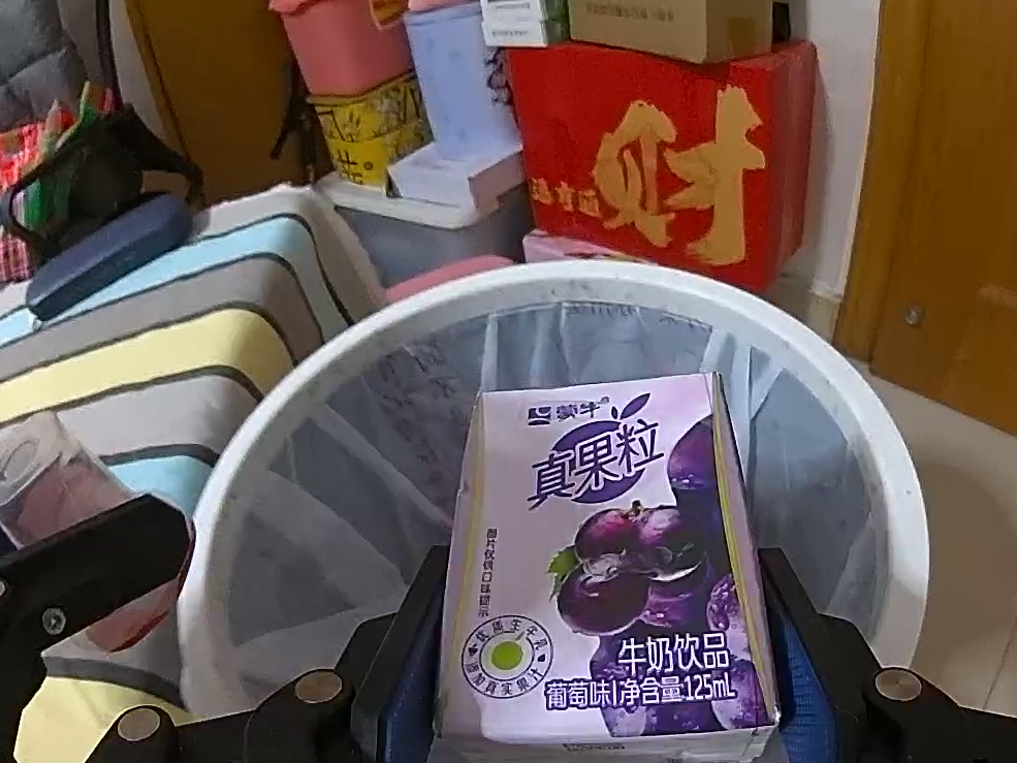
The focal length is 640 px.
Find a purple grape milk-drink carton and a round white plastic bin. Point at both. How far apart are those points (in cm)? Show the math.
Purple grape milk-drink carton: at (605, 636), depth ≈ 8.8 cm
Round white plastic bin: at (324, 506), depth ≈ 24.2 cm
Offset across the image ≈ 11.3 cm
Depth offset = 24.2 - 8.8 = 15.4 cm
Distance = √(offset across the image² + depth offset²) = √(11.3² + 15.4²) = 19.1 cm
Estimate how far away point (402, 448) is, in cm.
28.1
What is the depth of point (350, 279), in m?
0.42
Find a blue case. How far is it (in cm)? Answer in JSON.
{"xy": [158, 222], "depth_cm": 34.4}
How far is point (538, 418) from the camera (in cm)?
11.9
